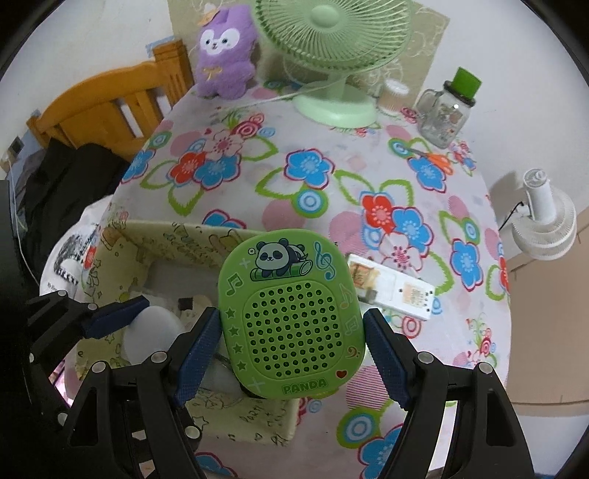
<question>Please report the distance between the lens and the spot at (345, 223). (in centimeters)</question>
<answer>around 28.8 centimeters</answer>
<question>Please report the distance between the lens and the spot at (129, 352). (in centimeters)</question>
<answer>around 11.9 centimeters</answer>
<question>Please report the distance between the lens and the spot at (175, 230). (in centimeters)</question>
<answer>around 16.9 centimeters</answer>
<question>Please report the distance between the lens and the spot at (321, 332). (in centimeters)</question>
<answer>around 11.0 centimeters</answer>
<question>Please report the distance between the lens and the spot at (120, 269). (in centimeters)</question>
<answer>around 18.5 centimeters</answer>
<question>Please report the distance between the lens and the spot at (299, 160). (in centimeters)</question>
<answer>around 32.6 centimeters</answer>
